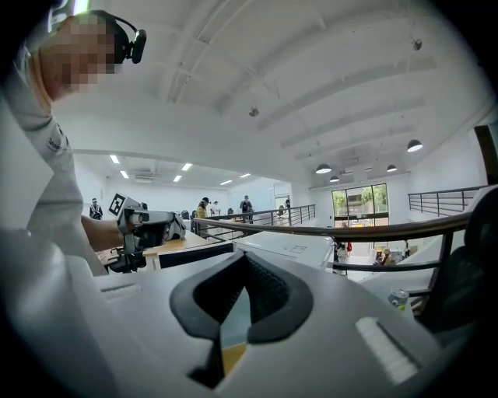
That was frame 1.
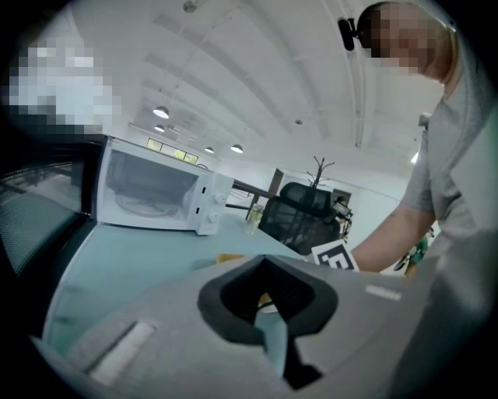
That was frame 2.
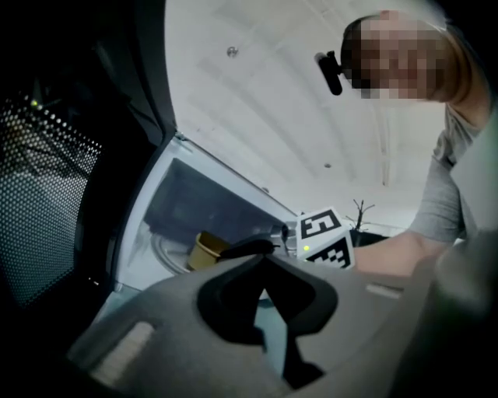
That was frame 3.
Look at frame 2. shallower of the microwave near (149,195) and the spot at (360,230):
The microwave near (149,195).
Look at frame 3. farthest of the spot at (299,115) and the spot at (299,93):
The spot at (299,115).
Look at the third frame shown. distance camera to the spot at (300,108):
2.5 m.
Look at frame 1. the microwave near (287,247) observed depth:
0.5 m.
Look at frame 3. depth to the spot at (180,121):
3.7 m.
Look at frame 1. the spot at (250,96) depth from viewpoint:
2.4 m.
